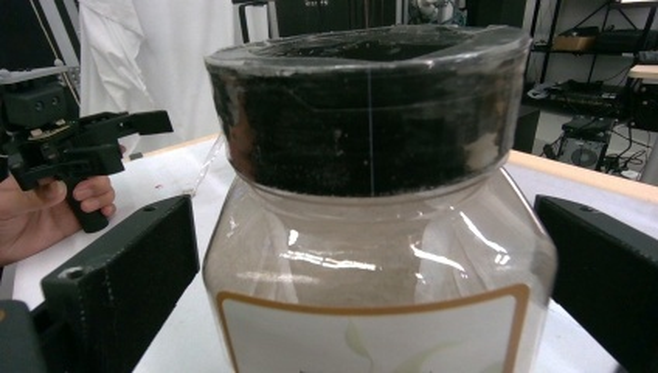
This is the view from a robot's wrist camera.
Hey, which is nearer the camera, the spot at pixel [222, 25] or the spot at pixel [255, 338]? The spot at pixel [255, 338]
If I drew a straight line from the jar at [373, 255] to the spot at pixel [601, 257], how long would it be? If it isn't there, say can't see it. About 0.051 meters
